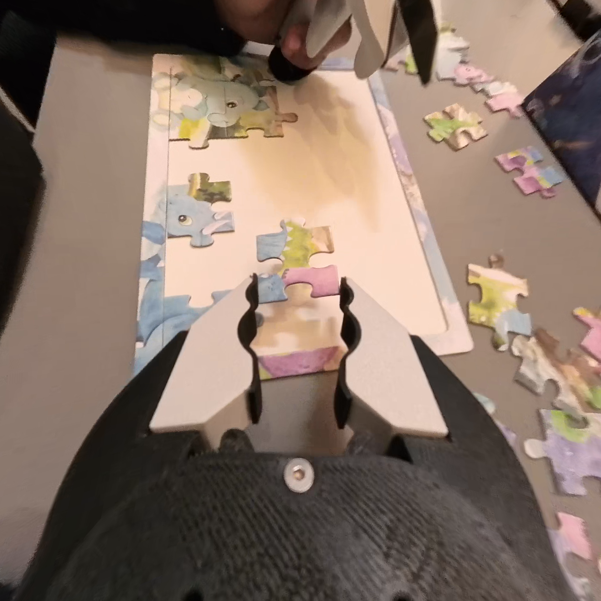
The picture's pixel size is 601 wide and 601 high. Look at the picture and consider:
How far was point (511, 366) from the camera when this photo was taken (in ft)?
0.557

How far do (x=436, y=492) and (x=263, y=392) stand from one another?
4.56 inches

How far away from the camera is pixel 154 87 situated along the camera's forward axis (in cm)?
22.2

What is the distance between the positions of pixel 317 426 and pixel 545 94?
366 millimetres

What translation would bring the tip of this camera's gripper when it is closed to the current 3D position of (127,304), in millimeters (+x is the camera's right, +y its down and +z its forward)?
(-110, 17, 8)

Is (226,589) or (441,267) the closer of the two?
(226,589)

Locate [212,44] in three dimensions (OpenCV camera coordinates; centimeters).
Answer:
(-8.2, -23.9, 23.6)

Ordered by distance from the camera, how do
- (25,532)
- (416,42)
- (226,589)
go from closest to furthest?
(226,589) < (25,532) < (416,42)

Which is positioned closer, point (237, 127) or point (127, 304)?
point (127, 304)

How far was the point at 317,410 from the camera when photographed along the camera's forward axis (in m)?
0.150

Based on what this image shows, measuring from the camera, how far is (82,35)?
9.27 inches

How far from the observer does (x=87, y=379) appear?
0.475 ft

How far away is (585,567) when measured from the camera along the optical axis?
13.6 cm

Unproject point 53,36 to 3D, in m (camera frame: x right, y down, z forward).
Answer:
(-0.241, -0.257, 0.246)

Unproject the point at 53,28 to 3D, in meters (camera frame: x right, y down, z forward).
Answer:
(-0.234, -0.258, 0.238)

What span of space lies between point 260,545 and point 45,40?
0.438 meters

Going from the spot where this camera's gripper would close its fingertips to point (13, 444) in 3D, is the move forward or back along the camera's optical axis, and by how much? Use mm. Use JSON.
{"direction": "back", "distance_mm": 20}

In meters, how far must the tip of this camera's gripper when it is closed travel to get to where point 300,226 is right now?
0.039

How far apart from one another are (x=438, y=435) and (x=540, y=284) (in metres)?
0.205

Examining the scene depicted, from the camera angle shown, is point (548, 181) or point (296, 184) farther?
point (548, 181)

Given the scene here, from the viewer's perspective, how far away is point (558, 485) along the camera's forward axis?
148 millimetres

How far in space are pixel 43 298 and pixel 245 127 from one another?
19.5 cm

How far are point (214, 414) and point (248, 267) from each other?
4.87 inches

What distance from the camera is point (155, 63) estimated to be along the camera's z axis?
23.1 centimetres

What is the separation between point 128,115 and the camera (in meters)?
0.209

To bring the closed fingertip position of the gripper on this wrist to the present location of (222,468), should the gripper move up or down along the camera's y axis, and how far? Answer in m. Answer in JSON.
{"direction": "down", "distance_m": 0.048}

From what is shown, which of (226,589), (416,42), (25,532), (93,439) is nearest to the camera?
(226,589)
